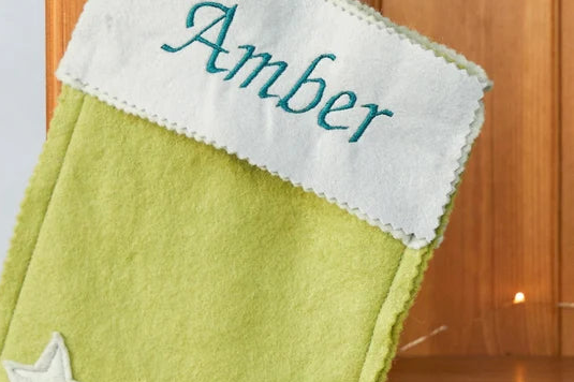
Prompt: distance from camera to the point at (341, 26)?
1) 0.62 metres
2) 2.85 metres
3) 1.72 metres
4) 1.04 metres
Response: 1)

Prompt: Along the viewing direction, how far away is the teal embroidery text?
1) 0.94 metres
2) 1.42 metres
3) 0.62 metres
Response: 3)

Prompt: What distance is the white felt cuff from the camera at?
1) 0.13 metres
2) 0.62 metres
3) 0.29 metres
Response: 2)

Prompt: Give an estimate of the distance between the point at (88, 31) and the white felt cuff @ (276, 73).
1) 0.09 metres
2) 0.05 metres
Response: 1)

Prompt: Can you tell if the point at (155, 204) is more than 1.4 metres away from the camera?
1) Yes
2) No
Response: 2)

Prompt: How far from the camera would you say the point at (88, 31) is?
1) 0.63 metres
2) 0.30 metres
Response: 1)

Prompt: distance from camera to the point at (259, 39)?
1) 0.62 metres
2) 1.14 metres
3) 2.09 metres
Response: 1)

